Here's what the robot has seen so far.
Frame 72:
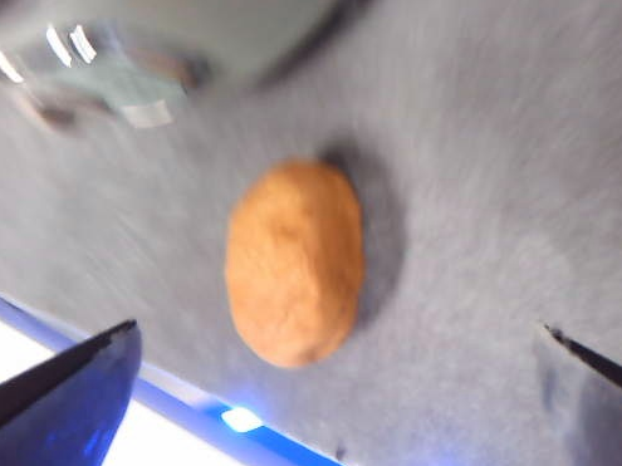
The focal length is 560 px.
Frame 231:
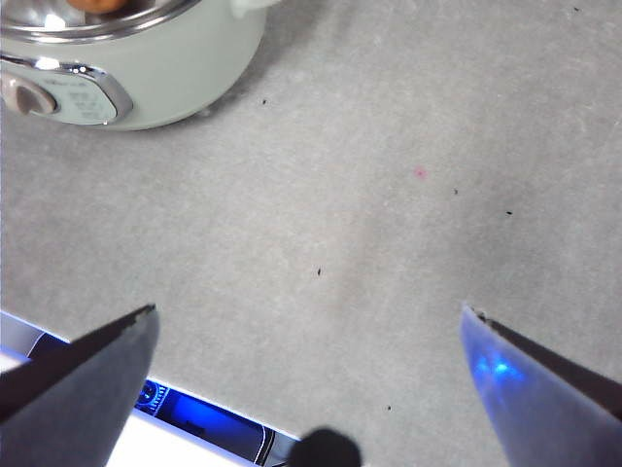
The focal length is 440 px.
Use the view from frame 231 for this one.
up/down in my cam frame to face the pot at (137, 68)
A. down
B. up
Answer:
B.
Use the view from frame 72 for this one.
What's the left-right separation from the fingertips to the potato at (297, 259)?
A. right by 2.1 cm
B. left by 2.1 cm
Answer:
B.
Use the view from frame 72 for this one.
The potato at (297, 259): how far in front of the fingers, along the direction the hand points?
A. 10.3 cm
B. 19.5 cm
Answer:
A.
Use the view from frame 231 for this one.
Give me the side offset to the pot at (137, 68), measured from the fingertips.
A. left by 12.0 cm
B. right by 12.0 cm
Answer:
A.
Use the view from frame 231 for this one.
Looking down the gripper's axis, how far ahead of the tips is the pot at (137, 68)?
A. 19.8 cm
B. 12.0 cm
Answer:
A.
